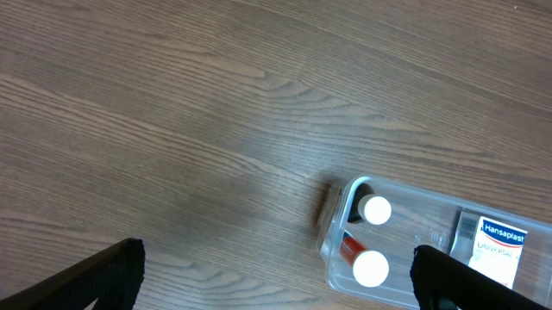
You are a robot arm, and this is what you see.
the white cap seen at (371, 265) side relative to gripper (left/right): right
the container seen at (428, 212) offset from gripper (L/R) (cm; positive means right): 22.7
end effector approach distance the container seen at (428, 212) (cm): 26.9
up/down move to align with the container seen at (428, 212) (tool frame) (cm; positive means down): 18.9
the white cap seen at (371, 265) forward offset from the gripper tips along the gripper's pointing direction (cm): 12.1
